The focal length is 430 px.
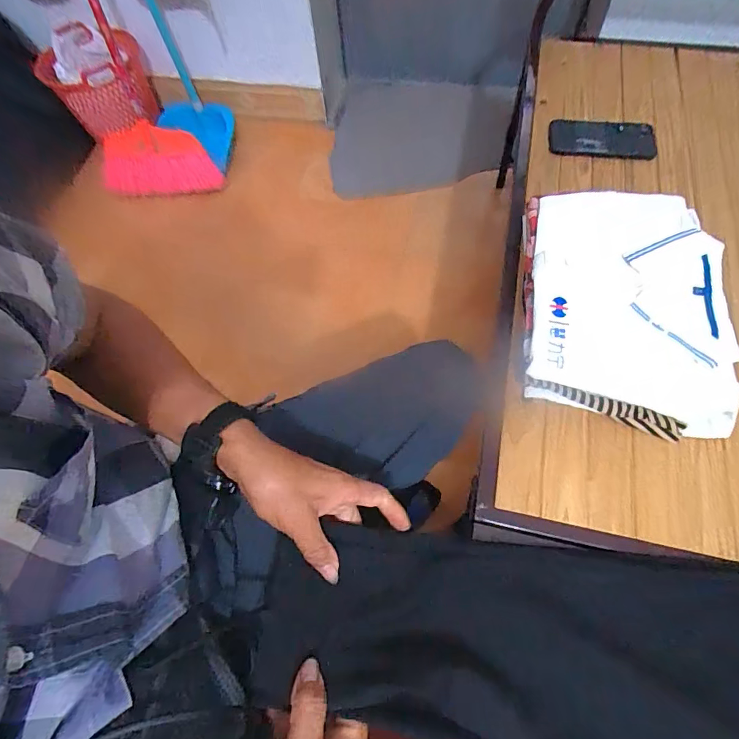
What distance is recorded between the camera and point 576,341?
50.1 centimetres

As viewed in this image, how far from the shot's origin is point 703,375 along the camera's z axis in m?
0.485

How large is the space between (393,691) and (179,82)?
1.468 metres

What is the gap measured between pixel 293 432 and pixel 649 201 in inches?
22.76

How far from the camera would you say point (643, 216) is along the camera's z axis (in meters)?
0.587

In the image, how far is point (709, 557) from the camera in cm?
45.0

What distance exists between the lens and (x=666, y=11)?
0.920 meters

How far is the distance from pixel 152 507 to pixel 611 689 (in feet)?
1.437

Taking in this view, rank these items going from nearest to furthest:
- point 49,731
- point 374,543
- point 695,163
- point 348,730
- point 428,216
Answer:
1. point 49,731
2. point 348,730
3. point 374,543
4. point 695,163
5. point 428,216

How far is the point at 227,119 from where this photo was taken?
1.257 metres

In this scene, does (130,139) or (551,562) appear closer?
(551,562)

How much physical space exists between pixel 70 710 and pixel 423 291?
1.050 meters

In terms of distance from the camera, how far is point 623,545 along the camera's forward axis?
18.06 inches

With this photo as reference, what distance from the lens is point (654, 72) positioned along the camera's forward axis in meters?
0.806

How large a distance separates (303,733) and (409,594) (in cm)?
14.3

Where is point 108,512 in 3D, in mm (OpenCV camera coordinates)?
(-193, 106, 321)

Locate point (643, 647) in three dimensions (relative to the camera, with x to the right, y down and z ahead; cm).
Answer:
(25.8, 26.2, 40.8)

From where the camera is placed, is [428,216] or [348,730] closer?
[348,730]

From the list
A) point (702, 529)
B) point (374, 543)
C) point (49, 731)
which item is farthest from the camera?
point (702, 529)

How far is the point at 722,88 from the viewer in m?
0.782

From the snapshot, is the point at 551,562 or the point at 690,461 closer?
the point at 551,562

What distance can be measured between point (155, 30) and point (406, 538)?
1366mm

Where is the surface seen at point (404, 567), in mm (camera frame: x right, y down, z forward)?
(33, 188, 412)
